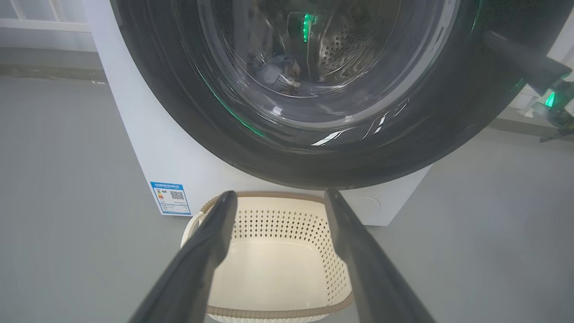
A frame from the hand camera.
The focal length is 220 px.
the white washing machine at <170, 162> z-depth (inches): 16.4
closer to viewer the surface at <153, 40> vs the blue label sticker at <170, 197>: surface at <153, 40>
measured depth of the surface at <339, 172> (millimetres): 375
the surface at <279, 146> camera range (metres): 0.364
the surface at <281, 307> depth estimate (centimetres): 41.7
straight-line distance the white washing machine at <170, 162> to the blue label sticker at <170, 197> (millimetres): 113
